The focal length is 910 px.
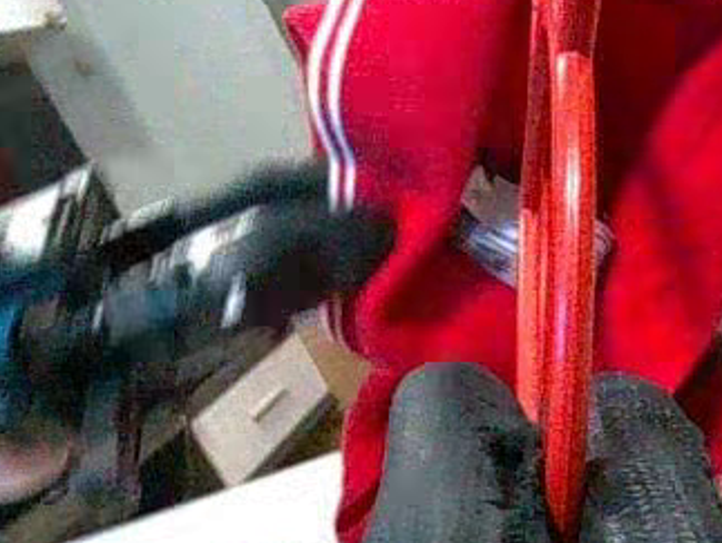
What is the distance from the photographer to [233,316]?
0.221 metres

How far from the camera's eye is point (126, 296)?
0.238 metres

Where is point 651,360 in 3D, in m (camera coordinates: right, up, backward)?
(0.071, -0.022, -0.214)

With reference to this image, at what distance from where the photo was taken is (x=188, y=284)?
0.225 m

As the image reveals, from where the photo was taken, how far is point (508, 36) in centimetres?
19.9

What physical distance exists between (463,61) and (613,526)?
0.494ft

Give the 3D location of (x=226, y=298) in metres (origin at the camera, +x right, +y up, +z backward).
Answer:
(-0.032, -0.007, -0.220)

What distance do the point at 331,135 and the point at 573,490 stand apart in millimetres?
159

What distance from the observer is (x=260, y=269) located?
21.9 cm

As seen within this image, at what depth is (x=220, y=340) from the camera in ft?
0.744

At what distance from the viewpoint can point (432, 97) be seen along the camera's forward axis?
204 millimetres

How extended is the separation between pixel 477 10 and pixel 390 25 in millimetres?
22

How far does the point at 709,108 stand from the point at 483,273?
6.9cm

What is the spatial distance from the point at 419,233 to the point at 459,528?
5.96 inches

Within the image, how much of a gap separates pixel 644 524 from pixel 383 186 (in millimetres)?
157

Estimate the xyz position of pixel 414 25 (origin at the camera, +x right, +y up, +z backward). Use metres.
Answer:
(0.013, 0.056, -0.207)

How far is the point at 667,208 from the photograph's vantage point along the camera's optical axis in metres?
0.217

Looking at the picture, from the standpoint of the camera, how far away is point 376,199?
21.6cm
